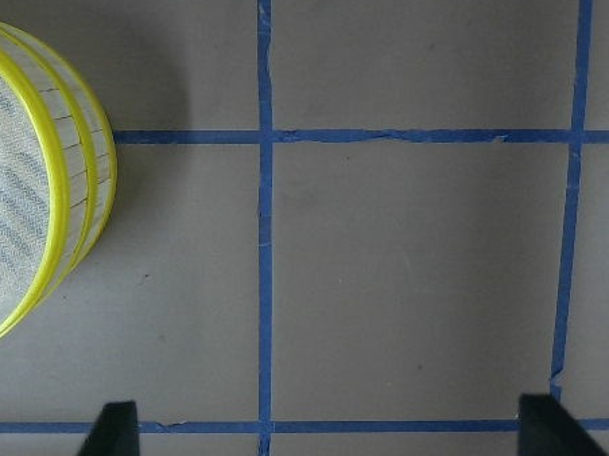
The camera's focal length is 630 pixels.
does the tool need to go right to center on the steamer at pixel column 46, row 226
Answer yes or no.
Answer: no
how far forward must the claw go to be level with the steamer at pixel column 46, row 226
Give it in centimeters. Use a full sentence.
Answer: Ignoring sideways offset, the steamer at pixel column 46, row 226 is ahead of the fingertips along the gripper's axis by 23.0cm.
